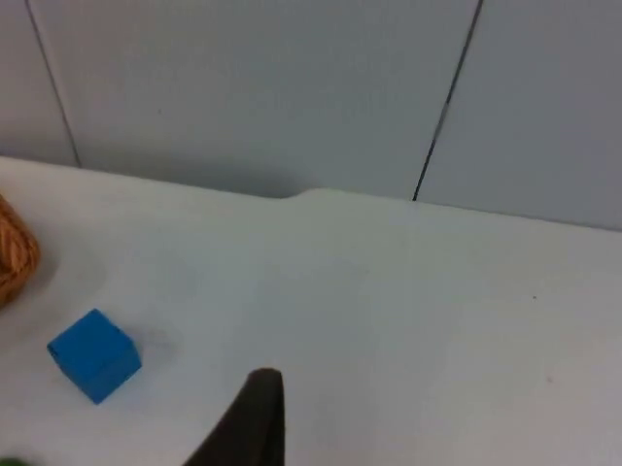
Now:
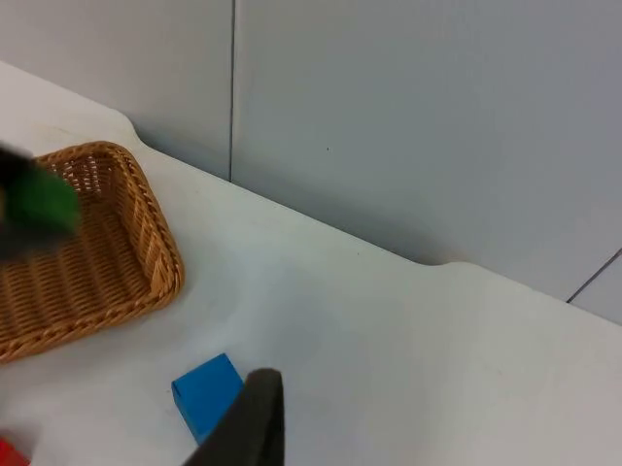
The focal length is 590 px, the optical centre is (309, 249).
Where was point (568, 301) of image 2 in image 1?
[413, 199]
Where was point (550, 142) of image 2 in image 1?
[339, 46]
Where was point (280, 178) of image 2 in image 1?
[125, 153]
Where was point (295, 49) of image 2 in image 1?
[93, 14]
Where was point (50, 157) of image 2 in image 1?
out of view
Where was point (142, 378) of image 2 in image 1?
[22, 359]
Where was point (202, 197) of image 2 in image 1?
[50, 186]
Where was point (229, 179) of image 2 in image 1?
[78, 169]
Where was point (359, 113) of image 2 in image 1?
[172, 63]
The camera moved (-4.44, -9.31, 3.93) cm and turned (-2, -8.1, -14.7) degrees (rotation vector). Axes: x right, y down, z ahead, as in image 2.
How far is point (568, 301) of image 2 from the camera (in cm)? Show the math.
In image 1: (413, 199)
Lens distortion: small
Corrected for the turn = (413, 199) rotated by (2, 8.1, 14.7) degrees = (514, 216)
Shift in y = 216 - 301 = -85 px
Pixels from centre = 216 - 249 = -33 px
Depth = (focal length * move down - pixels from centre * move ahead) / shift = (590 * (-9.31) - (-33) * 3.93) / (-85) = (-5492.9 - (-129.69)) / (-85) = -5363.21 / (-85) = 63.1 cm
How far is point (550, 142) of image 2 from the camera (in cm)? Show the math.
In image 1: (339, 46)
Lens distortion: small
Corrected for the turn = (339, 46) rotated by (2, 8.1, 14.7) degrees = (479, 43)
Shift in y = 43 - 142 = -99 px
Pixels from centre = 43 - 249 = -206 px
Depth = (focal length * move down - pixels from centre * move ahead) / shift = (590 * (-9.31) - (-206) * 3.93) / (-99) = (-5492.9 - (-809.58)) / (-99) = -4683.32 / (-99) = 47.3 cm
